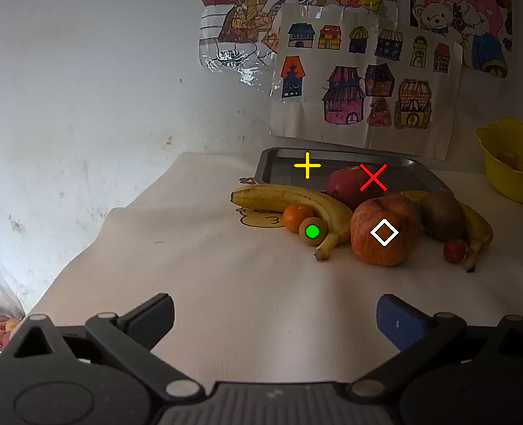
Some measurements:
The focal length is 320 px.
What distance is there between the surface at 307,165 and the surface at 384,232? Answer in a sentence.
The surface at 307,165 and the surface at 384,232 are 331 mm apart.

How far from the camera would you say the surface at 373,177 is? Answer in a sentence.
The surface at 373,177 appears at a camera distance of 351 mm.

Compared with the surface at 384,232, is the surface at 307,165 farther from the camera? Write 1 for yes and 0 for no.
1

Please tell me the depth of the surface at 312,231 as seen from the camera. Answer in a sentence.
The picture puts the surface at 312,231 at a depth of 303 mm.

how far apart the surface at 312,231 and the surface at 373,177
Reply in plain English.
Straight-line distance, the surface at 312,231 to the surface at 373,177: 112 mm.

